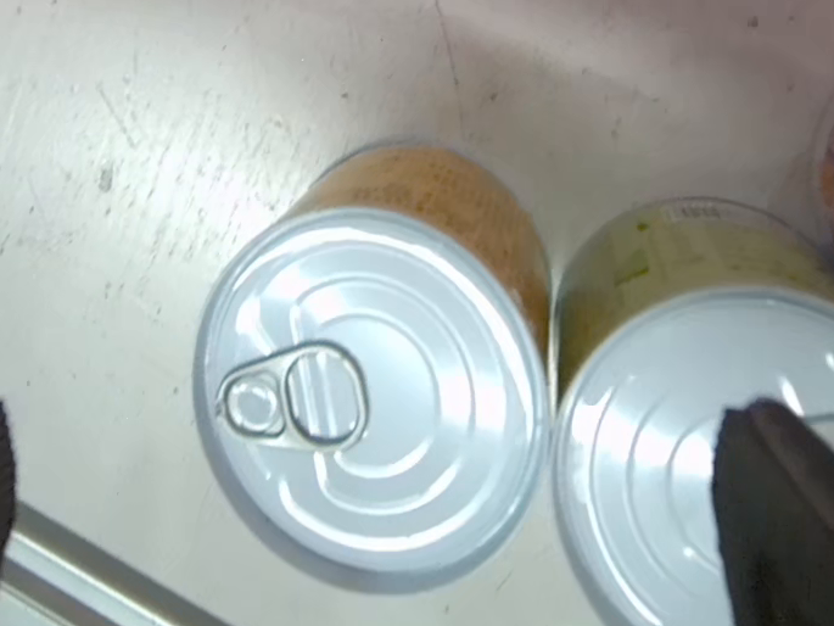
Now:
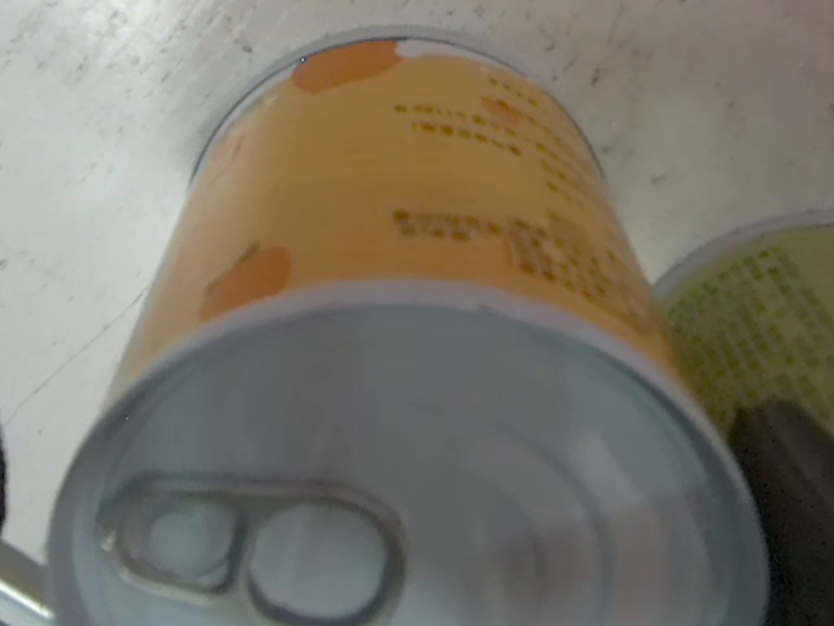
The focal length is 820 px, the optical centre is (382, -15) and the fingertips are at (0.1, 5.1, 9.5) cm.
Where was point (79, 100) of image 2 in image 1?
[194, 268]
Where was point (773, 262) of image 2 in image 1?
[602, 238]
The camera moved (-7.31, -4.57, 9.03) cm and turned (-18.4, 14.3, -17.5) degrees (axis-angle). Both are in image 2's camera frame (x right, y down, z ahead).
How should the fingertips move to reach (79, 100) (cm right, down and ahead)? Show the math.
Match in image 1: (194, 268)
Lens distortion: small, but non-square pixels can throw off triangulation
Depth by eye ≈ 13.9 cm
Right of the camera ≈ -5.1 cm
Down from the camera ≈ 1.8 cm
From the fingertips = (right, down, depth) − fingertips = (-5.1, 1.8, 13.9) − (0.1, 5.1, 9.5) = (-5.2, -3.3, 4.4) cm
Between the fingers? no
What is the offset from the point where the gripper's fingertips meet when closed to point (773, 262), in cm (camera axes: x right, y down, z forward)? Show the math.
Match in image 1: (602, 238)
Lens distortion: small
Without the rotation = (602, 238) rotated by (18.4, -14.3, 17.5) degrees = (347, -13)
Parallax in x = 347 − 773 = -426 px
Pixels from centre = 347 − 382 = -35 px
Depth = (focal length × move right − pixels from centre × move ahead) / parallax = (820 × (-7.31) − (-35) × 9.03) / (-426) = (-5994.2 − (-316.05)) / (-426) = -5678.15 / (-426) = 13.3 cm
Right of the camera ≈ 6.4 cm
Down from the camera ≈ 4.2 cm
From the fingertips = (right, down, depth) − fingertips = (6.4, 4.2, 13.3) − (0.1, 5.1, 9.5) = (6.3, -0.9, 3.8) cm
Between the fingers? no
